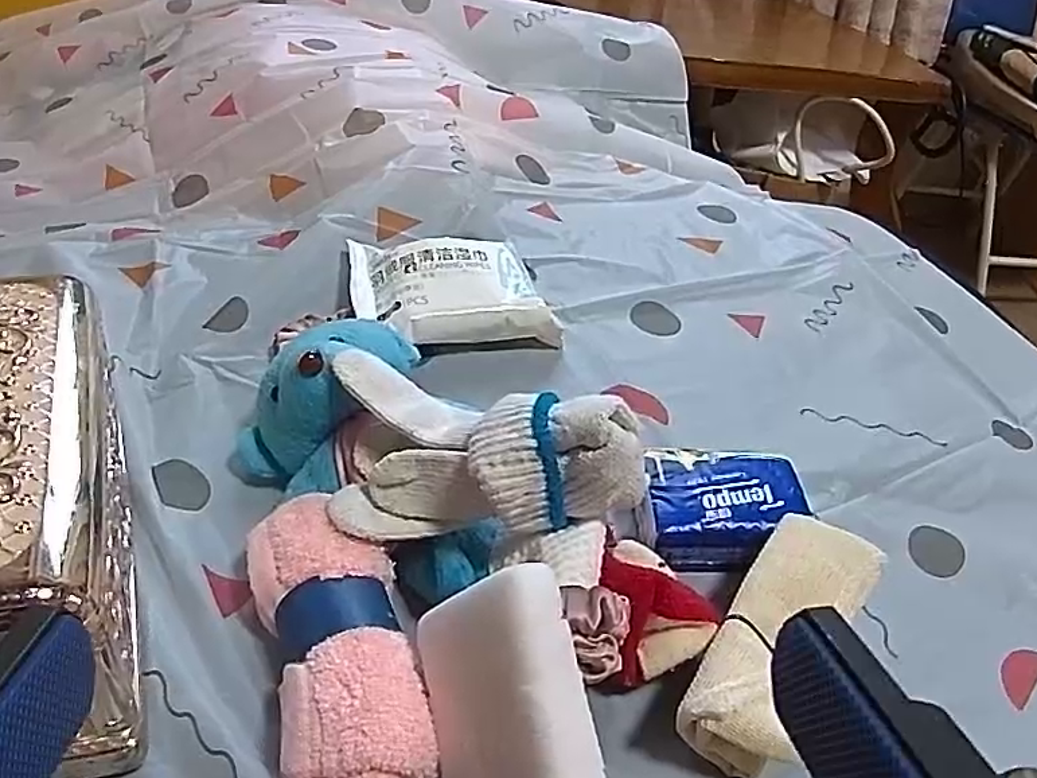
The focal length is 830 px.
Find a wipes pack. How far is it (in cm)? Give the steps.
Location: (449, 279)
Opposite edges: (347, 292), (537, 292)
Apparent span = 537 - 347 = 190 px
True span: about 10.3 cm
Distance from the camera = focal length * true span / apparent span = 830 * 10.3 / 190 = 45.0 cm
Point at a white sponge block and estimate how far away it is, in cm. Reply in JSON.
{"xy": [518, 755], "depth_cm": 20.5}
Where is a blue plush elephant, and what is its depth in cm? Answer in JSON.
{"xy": [322, 395], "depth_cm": 33.2}
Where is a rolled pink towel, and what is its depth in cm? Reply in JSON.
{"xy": [336, 661], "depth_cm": 24.9}
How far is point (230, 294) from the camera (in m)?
0.469
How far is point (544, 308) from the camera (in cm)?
44.4
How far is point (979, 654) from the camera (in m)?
0.292
